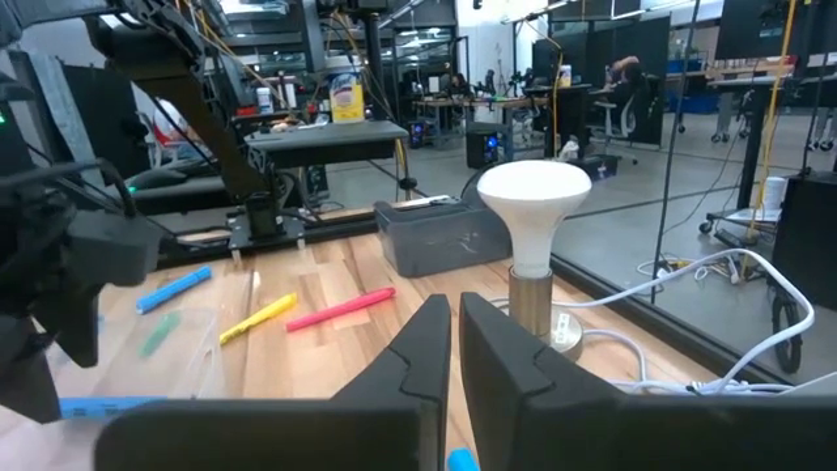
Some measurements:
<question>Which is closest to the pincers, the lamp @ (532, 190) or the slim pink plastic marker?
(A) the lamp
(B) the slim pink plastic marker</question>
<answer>A</answer>
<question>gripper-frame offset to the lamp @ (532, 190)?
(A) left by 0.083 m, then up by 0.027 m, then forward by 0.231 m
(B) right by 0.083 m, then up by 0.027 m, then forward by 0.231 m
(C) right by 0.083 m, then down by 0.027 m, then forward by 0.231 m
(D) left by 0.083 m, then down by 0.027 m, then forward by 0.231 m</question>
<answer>C</answer>
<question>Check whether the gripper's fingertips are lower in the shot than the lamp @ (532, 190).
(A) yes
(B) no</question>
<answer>A</answer>
